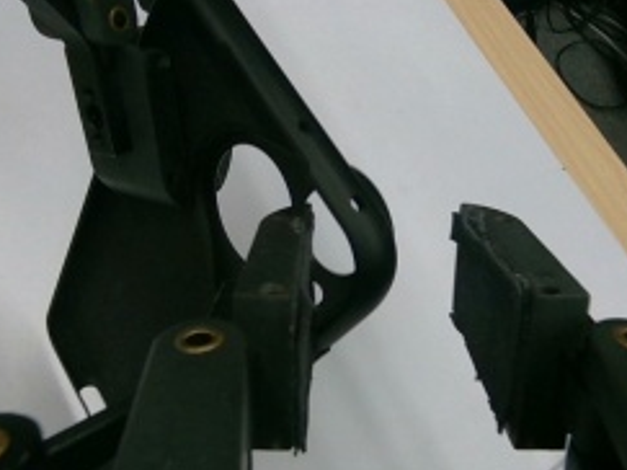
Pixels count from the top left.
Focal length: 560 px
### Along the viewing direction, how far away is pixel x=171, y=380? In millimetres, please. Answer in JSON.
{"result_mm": 63}

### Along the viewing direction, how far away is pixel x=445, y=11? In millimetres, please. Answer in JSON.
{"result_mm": 450}

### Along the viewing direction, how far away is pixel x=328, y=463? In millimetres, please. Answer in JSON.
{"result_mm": 260}

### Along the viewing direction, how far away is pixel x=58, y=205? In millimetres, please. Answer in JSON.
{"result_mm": 276}

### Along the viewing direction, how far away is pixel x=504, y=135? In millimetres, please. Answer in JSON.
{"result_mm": 403}

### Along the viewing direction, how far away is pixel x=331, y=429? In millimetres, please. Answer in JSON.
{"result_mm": 267}

